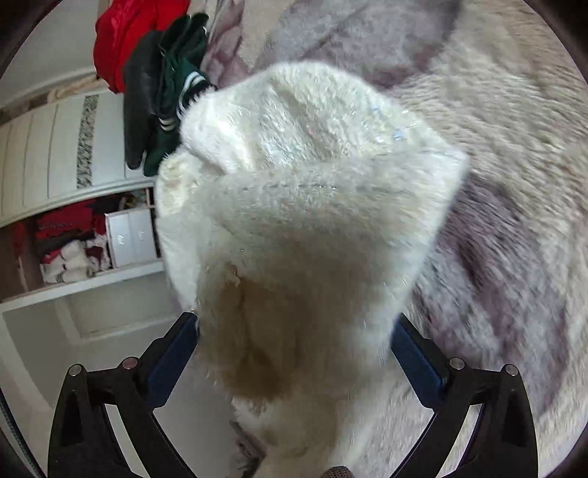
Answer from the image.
**Question:** For this image, determine the depth of the spot at pixel <415, 369>.
1: 36.4 centimetres
2: 21.8 centimetres
3: 13.1 centimetres
4: 7.9 centimetres
**Answer:** 4

**Question:** How far away does the spot at pixel <151, 349> sit from the point where this was shot?
1: 10.9 centimetres
2: 15.8 centimetres
3: 7.5 centimetres
**Answer:** 3

**Question:** Give me the range from the camera to the spot at pixel <432, 380>.
1: 8.8 centimetres
2: 12.4 centimetres
3: 6.2 centimetres
4: 4.4 centimetres
**Answer:** 3

**Question:** what depth is the spot at pixel <126, 354> at
1: 54.1 centimetres
2: 134.1 centimetres
3: 85.1 centimetres
4: 211.2 centimetres
**Answer:** 4

